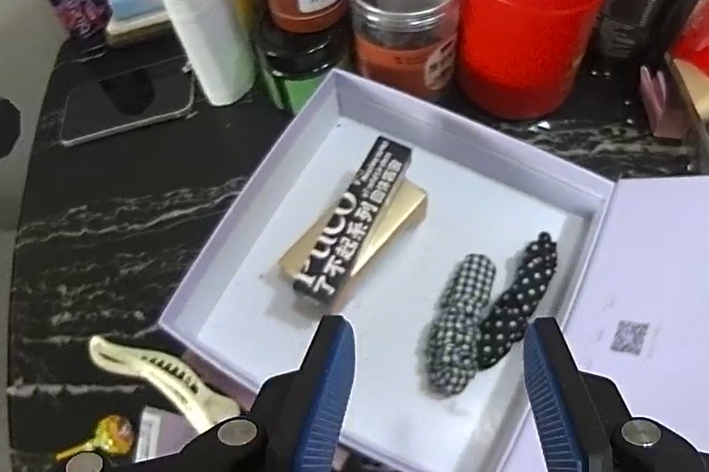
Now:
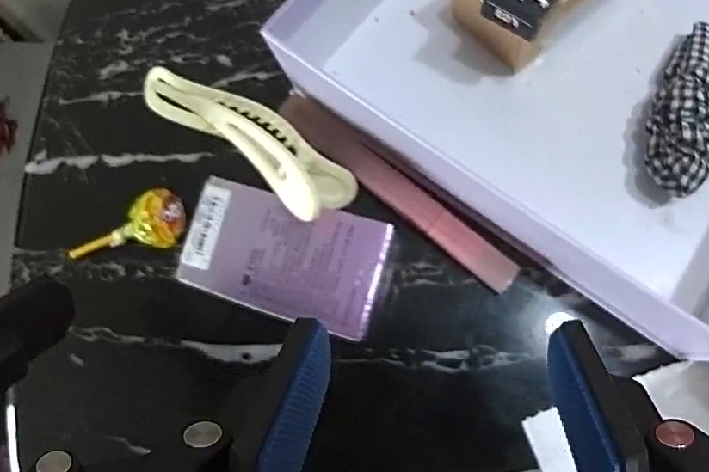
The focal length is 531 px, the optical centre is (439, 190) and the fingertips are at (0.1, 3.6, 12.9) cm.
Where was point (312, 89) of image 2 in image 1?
[198, 352]
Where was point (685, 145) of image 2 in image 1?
[446, 365]
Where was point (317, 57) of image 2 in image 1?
[199, 320]
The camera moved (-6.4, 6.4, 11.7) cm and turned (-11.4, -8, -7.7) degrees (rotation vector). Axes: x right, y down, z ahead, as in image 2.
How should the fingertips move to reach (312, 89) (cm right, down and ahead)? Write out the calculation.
Same point in image 1: (198, 352)
Lens distortion: too large to triangulate
Depth by eye ≈ 22.4 cm
Right of the camera ≈ -5.5 cm
Down from the camera ≈ -4.4 cm
From the fingertips = (right, down, depth) − fingertips = (-5.5, -4.4, 22.4) − (0.1, 3.6, 12.9) = (-5.6, -8.0, 9.5) cm
If I closed now, would that point be between the fingertips? no
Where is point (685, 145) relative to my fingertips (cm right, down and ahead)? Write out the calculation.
Same point in image 1: (446, 365)
Lens distortion: too large to triangulate
Depth by eye ≈ 20.4 cm
Right of the camera ≈ 10.2 cm
Down from the camera ≈ -1.9 cm
From the fingertips = (right, down, depth) − fingertips = (10.2, -1.9, 20.4) − (0.1, 3.6, 12.9) = (10.1, -5.5, 7.5) cm
If I closed now, would that point be between the fingertips? no
